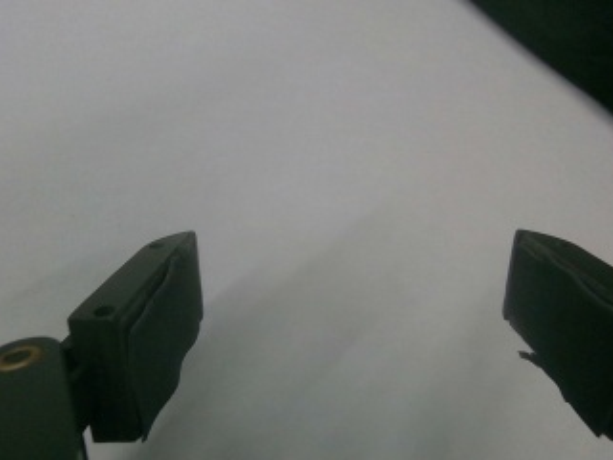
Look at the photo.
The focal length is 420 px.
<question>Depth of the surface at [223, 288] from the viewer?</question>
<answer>Roughly 5.1 inches.</answer>
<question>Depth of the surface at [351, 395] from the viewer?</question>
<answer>Roughly 4.9 inches.</answer>
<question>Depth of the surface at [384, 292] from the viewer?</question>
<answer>Roughly 5.5 inches.</answer>
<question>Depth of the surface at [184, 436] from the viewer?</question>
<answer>Roughly 4.3 inches.</answer>
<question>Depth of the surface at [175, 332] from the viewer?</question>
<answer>Roughly 3.2 inches.</answer>
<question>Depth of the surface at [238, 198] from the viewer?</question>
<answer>Roughly 5.7 inches.</answer>
